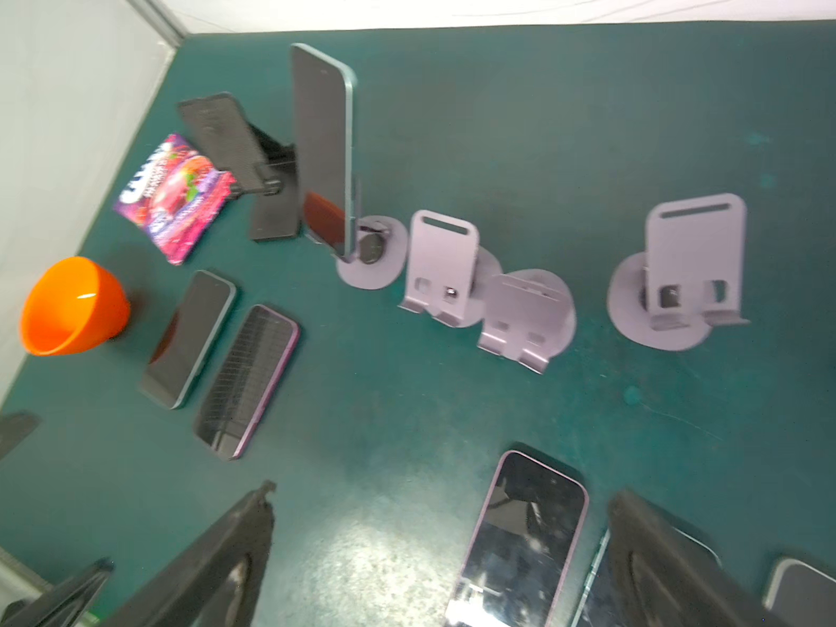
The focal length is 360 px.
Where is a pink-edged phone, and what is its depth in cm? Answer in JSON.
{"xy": [233, 406], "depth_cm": 38.6}
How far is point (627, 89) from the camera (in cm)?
38.1
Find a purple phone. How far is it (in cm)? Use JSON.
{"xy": [512, 576], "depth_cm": 28.6}
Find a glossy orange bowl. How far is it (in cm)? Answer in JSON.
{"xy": [53, 332], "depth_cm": 43.1}
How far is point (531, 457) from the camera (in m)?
0.31
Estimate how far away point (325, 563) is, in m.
0.32
